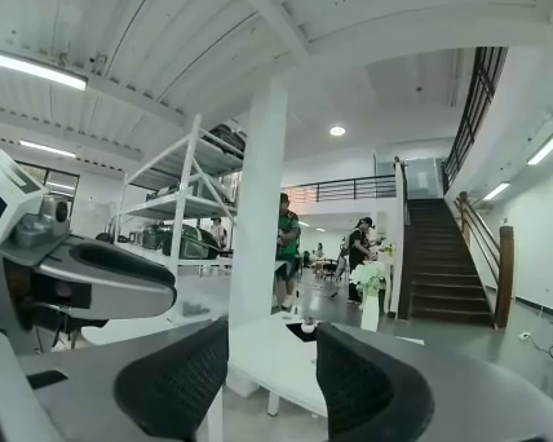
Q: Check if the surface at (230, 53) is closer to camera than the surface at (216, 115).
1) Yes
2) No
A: 1)
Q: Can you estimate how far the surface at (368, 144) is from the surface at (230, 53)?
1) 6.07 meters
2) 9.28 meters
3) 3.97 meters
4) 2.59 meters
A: 1)
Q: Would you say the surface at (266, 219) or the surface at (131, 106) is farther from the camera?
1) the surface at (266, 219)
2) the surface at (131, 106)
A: 2)
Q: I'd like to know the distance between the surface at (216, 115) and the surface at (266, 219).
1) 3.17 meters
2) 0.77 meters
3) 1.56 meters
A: 3)
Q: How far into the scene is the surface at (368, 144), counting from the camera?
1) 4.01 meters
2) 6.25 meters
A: 2)
